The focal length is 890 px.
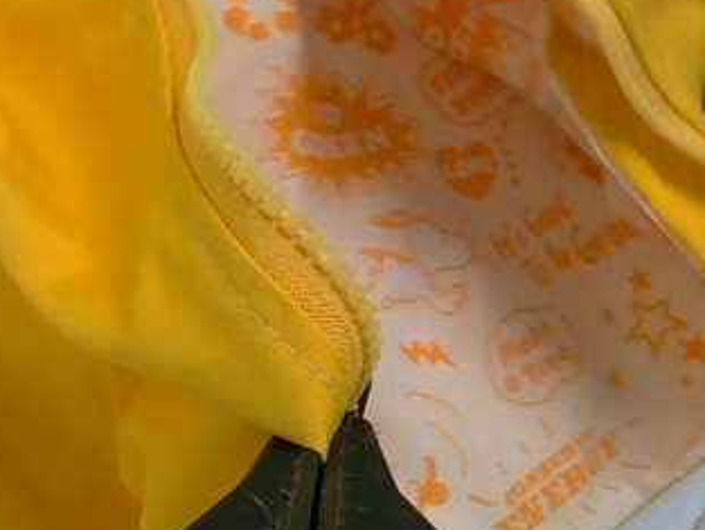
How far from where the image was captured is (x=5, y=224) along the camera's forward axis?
20.5 cm

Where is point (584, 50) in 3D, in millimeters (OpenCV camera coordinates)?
(73, -67, 281)

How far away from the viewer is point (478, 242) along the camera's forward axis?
1.162 feet

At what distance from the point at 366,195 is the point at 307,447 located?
8.67 inches

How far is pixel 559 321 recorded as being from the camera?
1.171ft

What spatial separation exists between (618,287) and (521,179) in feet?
0.195

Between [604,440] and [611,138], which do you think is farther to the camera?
[604,440]

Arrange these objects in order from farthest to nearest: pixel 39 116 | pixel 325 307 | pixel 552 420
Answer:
pixel 552 420 > pixel 39 116 > pixel 325 307

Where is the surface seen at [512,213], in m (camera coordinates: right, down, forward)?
(0.065, -0.021, 0.361)

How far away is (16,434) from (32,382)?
0.016 m

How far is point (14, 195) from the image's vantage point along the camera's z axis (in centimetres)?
21.0

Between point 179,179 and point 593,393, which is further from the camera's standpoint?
point 593,393

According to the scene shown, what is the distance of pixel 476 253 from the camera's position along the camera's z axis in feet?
1.155

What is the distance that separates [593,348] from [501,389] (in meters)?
0.048

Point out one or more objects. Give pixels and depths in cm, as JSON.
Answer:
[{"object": "zipper teeth", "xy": [298, 235], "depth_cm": 13.4}]

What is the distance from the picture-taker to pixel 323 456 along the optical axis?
0.405 ft

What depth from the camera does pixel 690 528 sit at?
35.1 cm

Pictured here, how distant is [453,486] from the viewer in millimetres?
317
